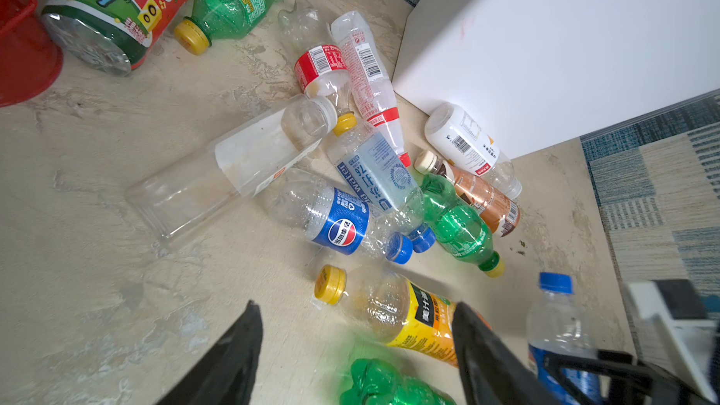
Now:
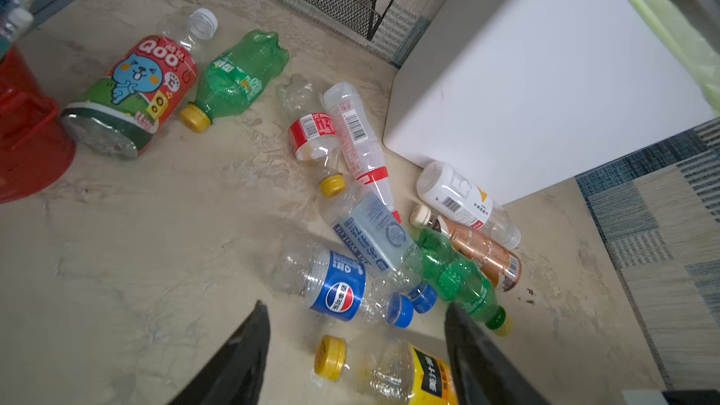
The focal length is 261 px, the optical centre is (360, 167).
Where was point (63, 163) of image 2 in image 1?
[50, 72]
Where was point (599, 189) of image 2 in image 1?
[602, 154]
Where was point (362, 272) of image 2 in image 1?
[366, 210]
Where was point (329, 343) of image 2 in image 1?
[330, 271]
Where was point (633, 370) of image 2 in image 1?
[605, 318]
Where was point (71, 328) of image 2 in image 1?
[76, 238]
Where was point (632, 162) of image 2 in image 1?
[642, 129]
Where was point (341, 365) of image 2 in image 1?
[341, 291]
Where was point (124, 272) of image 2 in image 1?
[125, 190]
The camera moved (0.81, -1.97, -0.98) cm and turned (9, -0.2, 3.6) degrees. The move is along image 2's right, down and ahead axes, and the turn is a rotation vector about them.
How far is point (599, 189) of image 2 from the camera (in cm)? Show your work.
In image 1: (602, 154)
Lens distortion: small
With the camera's turn undone = (602, 154) rotated by (-9, 0.2, -3.6) degrees = (604, 180)
Shift in y = 180 - 189 = -9 px, too small to triangulate
Estimated depth ≈ 75.8 cm
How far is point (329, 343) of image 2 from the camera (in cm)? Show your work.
In image 1: (330, 271)
Lens distortion: small, but non-square pixels can throw off triangulation
Estimated depth ≈ 23.4 cm
